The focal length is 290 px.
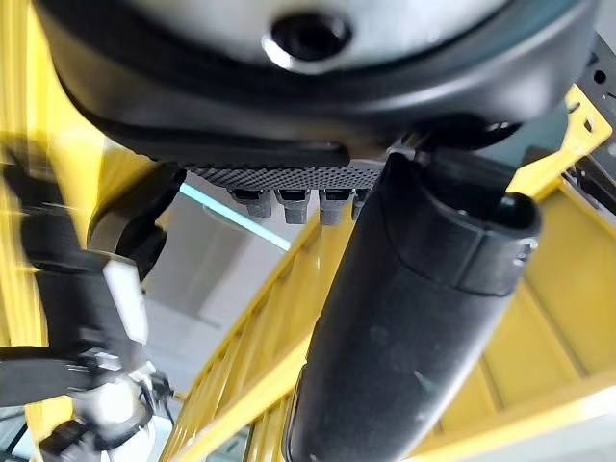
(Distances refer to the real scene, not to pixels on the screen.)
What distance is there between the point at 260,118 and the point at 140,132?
27 millimetres

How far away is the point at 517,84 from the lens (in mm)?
46

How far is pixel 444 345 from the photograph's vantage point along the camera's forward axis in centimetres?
6.5

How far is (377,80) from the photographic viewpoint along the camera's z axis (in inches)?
2.00

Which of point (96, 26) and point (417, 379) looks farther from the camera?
point (417, 379)

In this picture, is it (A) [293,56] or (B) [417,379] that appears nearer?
(A) [293,56]

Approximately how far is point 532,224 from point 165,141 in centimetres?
8.0

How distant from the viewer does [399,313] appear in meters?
0.064

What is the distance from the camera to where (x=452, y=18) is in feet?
0.140

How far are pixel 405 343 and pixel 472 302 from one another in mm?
17

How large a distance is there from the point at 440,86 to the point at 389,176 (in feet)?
0.062

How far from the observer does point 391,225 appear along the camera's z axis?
60 millimetres

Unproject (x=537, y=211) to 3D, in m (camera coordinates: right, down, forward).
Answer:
(0.046, -0.007, 0.062)

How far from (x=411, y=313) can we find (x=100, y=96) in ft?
0.241

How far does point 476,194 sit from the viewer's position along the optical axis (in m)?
0.055

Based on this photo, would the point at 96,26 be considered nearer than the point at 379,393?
Yes

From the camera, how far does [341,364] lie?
7.5 cm

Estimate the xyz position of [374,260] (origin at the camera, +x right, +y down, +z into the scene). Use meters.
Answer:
(0.011, 0.004, 0.064)

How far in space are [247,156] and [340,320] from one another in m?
0.046

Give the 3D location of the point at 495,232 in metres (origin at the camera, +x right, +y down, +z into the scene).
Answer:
(0.032, -0.002, 0.055)

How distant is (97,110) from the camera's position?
5.5cm
